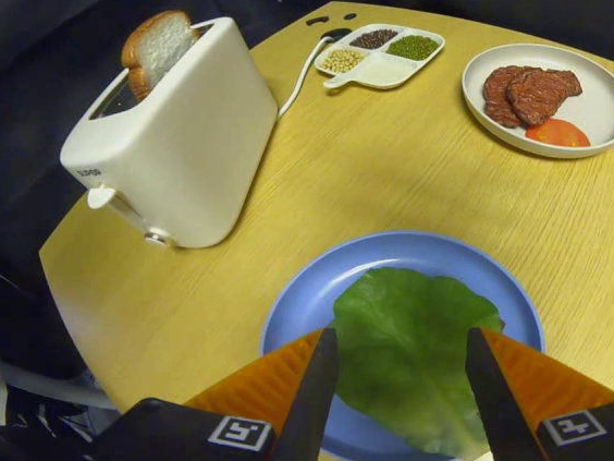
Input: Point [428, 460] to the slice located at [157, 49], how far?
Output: 0.433 meters
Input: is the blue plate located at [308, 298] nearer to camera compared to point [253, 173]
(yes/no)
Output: yes
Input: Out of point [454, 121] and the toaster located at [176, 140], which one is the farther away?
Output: point [454, 121]
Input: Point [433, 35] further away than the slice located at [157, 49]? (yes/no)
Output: yes
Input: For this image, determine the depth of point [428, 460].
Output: 0.185 meters
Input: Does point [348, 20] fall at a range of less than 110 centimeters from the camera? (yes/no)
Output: yes
